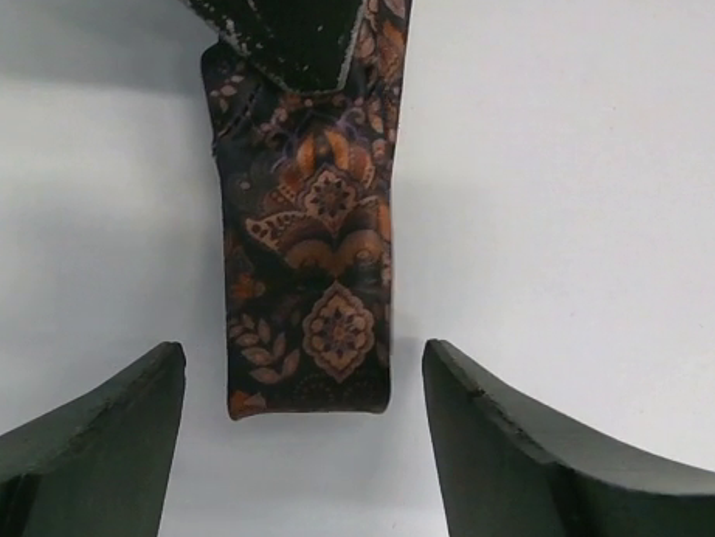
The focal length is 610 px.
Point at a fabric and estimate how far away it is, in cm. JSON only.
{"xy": [306, 163], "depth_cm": 13.2}
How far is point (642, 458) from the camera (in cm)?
7.9
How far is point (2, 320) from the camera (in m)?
0.17
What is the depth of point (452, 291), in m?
0.16
